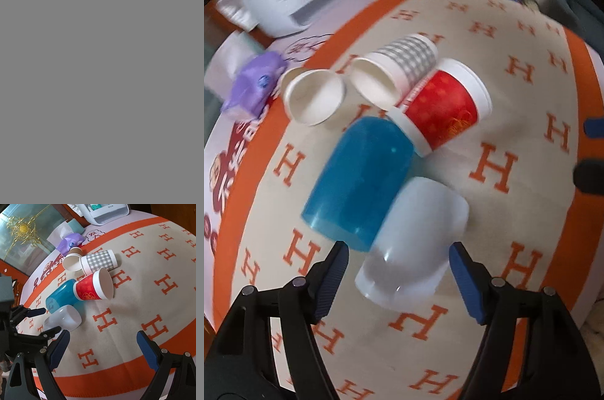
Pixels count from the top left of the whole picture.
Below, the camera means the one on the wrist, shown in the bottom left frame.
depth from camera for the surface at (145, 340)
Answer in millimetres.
86 mm.
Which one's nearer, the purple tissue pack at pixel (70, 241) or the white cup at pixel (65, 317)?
The white cup.
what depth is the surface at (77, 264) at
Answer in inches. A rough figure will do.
12 in.
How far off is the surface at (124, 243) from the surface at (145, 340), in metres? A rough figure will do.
0.32 m.
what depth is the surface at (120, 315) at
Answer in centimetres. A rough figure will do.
20 cm.
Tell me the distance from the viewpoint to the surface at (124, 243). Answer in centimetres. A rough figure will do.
28 cm.
